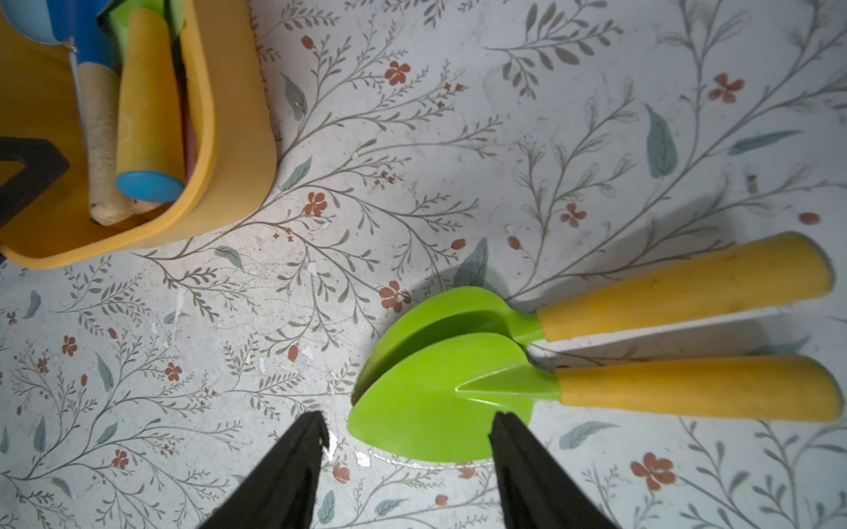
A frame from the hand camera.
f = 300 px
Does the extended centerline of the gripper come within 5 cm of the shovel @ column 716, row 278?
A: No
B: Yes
A
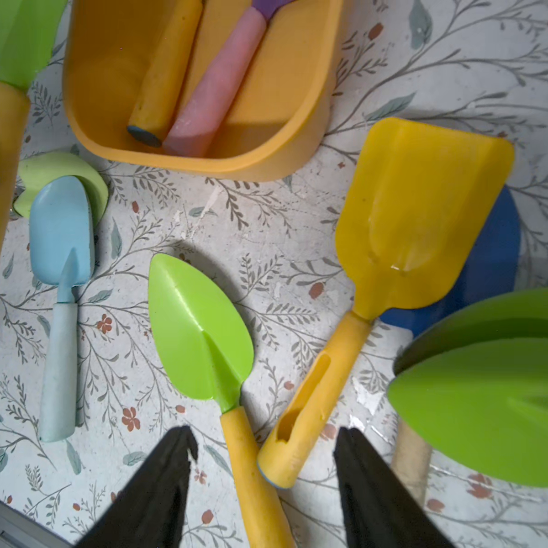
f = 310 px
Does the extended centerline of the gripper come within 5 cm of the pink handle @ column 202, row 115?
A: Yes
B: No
B
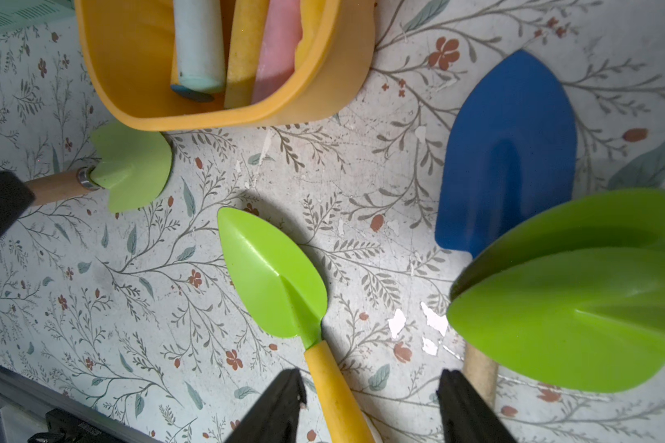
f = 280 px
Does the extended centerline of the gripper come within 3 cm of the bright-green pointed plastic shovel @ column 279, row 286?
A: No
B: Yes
A
